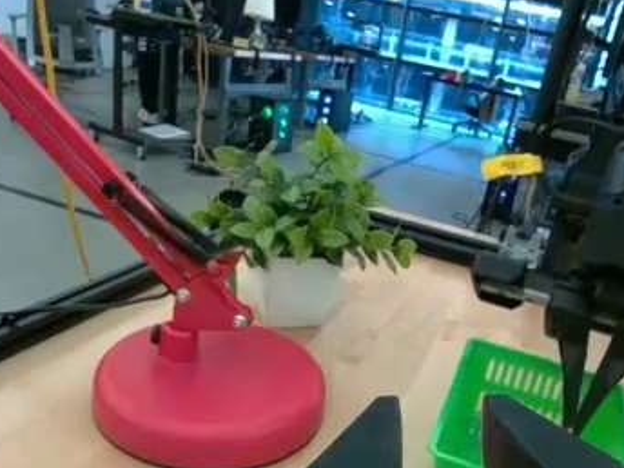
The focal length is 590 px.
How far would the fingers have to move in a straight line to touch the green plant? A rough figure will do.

About 349 mm.

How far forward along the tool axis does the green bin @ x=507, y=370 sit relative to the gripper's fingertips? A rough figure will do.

About 288 mm.

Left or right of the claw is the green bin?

Right.

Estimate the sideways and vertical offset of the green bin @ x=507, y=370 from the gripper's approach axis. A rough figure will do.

77 mm to the right / 130 mm down.

